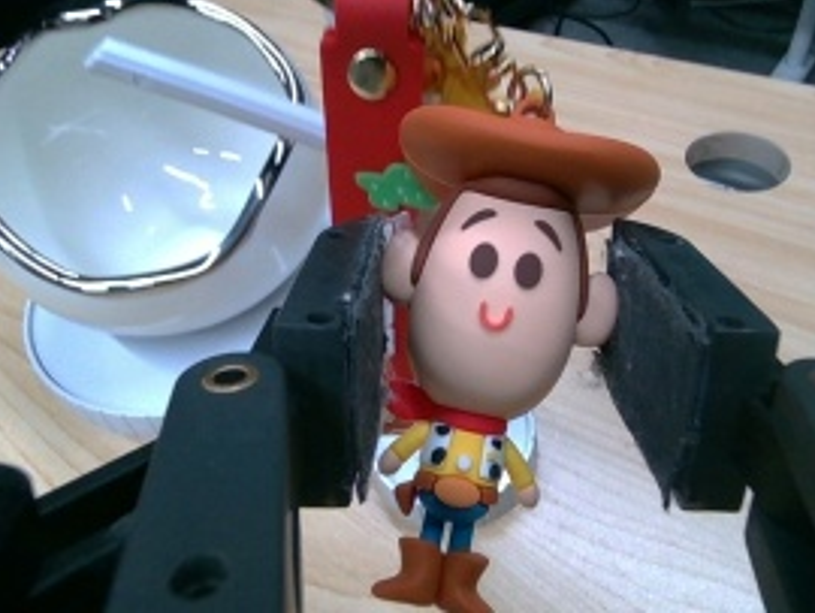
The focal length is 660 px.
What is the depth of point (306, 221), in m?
0.253
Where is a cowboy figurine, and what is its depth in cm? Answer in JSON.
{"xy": [535, 182], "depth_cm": 8.3}
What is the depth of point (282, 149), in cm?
22.4
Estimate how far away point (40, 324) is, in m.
0.284
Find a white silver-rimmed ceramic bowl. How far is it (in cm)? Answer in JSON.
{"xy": [149, 206], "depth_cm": 29.1}
